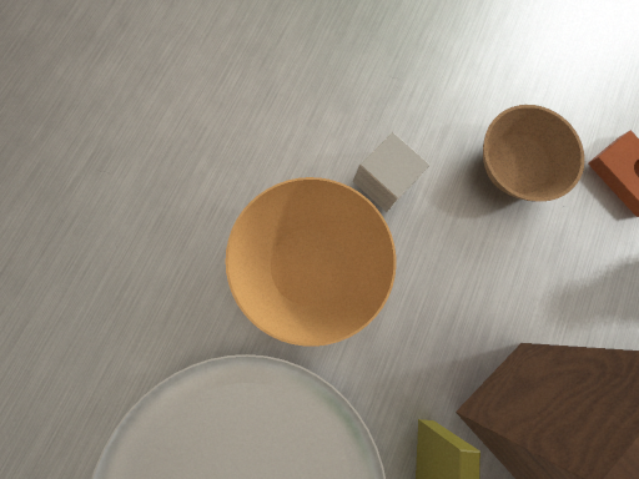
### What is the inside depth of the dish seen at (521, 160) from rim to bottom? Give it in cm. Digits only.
2.5

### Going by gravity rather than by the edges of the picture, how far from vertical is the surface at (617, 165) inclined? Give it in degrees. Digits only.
89

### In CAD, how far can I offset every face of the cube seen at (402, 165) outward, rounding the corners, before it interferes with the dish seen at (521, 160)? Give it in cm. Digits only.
5.0

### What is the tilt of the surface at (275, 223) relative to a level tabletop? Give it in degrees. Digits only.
47

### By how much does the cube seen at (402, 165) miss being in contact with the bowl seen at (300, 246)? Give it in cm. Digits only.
2.0

